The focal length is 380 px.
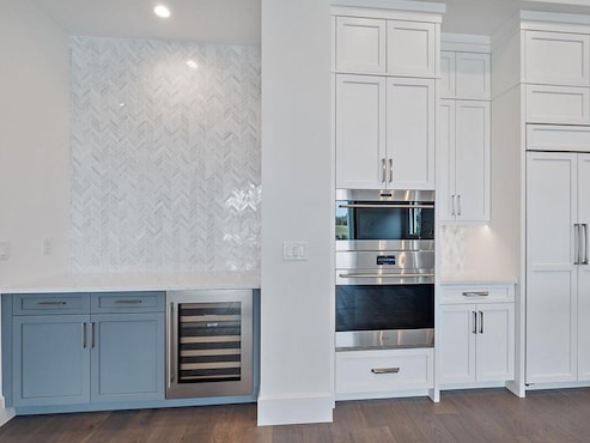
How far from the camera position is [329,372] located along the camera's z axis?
2.55m

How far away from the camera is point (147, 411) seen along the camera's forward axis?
2.74 metres

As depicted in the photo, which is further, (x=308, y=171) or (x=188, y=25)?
(x=188, y=25)

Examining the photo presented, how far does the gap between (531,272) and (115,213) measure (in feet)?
11.3

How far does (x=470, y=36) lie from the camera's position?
3.17m

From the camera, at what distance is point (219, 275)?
10.3ft

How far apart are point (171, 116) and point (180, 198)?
72cm

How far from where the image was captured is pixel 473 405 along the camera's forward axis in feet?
8.94

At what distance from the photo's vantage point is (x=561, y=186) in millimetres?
2865

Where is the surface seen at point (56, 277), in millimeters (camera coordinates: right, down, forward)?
(-1876, 441, 3075)

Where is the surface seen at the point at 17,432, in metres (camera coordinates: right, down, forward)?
(-1.76, 1.35, 2.48)

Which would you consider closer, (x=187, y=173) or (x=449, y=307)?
(x=449, y=307)

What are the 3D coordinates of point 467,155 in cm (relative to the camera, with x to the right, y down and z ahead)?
(148, -57, 319)

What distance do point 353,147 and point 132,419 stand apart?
242 centimetres

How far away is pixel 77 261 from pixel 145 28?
203 cm

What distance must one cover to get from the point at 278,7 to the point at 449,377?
2.95 meters

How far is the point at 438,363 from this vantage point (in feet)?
9.02

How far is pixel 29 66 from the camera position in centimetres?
287

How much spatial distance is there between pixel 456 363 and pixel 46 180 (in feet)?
11.5

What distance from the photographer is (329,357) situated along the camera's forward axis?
8.37 ft
